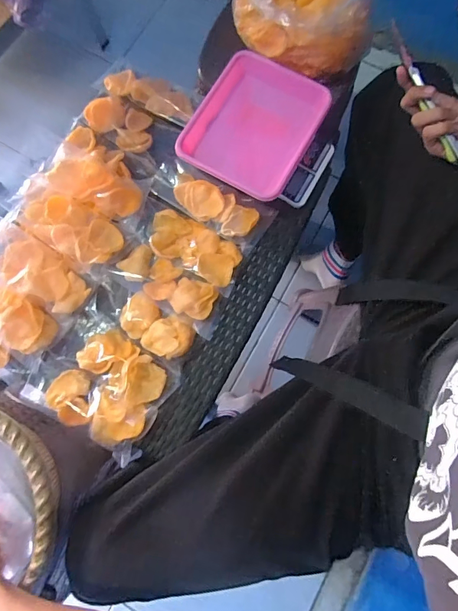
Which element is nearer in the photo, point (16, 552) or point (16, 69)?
point (16, 552)

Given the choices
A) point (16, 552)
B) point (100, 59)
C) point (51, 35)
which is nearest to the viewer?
point (16, 552)

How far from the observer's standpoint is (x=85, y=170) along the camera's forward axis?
1.870ft

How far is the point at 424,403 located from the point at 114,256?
1.485 feet

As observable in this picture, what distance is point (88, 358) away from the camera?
58.0 centimetres

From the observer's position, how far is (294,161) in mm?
578

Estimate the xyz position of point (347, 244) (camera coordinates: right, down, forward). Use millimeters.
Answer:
(257, -137, 840)

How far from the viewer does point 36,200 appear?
58.1 centimetres

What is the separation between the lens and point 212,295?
0.601 metres

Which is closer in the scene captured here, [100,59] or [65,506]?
[65,506]

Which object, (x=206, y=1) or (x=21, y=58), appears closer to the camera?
(x=21, y=58)

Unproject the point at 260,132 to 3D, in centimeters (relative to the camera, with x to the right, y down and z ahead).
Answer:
(5.1, -28.3, 60.4)

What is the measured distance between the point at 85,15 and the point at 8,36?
30.0cm

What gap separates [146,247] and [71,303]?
0.452 feet

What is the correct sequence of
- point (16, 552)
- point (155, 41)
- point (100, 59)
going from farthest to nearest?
point (155, 41) > point (100, 59) > point (16, 552)

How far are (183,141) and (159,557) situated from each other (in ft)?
1.810

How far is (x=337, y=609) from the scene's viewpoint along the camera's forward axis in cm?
103.8

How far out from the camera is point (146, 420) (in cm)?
57.6

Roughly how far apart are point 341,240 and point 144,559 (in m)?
0.662

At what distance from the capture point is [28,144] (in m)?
1.311

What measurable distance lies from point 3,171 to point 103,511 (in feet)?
3.312

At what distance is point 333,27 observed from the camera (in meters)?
0.550

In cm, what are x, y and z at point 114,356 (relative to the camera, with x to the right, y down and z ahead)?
(-16.7, 6.9, 57.8)
